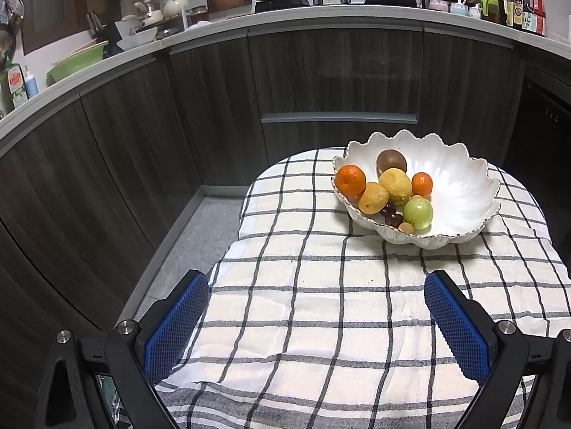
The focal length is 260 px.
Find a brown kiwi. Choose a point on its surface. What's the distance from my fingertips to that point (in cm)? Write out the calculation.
Where the fingertips would meet: pixel (315, 265), depth: about 13.1 cm
Brown kiwi: pixel (388, 158), depth: about 46.0 cm
Forward = object depth - fingertip depth = 46.0 - 13.1 = 32.9 cm
Right of the fingertips: about 13.2 cm
Down from the fingertips: about -10.4 cm
Total distance = sqrt(forward^2 + right^2 + down^2) = sqrt(32.9^2 + 13.2^2 + (-10.4)^2) = 36.9 cm
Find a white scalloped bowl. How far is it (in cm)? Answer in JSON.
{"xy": [464, 195], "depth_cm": 42.1}
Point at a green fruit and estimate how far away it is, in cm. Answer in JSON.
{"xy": [417, 212], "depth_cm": 36.2}
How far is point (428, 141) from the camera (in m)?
0.492
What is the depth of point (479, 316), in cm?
7.0
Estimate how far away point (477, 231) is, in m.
0.295
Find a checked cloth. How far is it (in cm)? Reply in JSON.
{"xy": [315, 353], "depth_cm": 25.5}
